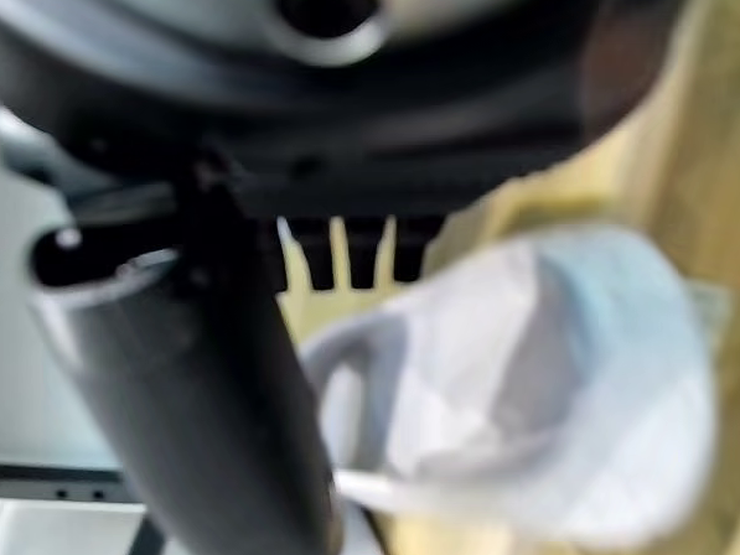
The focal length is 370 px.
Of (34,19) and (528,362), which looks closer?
(34,19)

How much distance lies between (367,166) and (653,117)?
118mm

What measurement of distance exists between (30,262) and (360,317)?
14.8cm

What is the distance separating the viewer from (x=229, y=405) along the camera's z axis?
62mm

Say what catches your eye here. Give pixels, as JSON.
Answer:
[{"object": "pale slipper", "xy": [522, 395]}]

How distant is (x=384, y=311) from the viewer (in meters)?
0.174

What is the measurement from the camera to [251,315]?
6.4cm

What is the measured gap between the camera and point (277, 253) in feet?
0.328

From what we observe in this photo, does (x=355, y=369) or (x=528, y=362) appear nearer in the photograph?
(x=528, y=362)

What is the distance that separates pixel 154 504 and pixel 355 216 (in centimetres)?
6.7

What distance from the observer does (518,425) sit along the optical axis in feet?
0.356

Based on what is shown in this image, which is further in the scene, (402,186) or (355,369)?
(355,369)

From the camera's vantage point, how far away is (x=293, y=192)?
63mm

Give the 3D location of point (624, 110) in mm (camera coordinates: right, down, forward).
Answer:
(36, -23, 55)

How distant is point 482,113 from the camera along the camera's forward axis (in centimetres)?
4.9

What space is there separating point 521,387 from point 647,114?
0.096 meters

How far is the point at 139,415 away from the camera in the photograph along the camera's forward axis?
0.191ft

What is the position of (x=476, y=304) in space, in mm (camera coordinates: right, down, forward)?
(34, 8, 119)
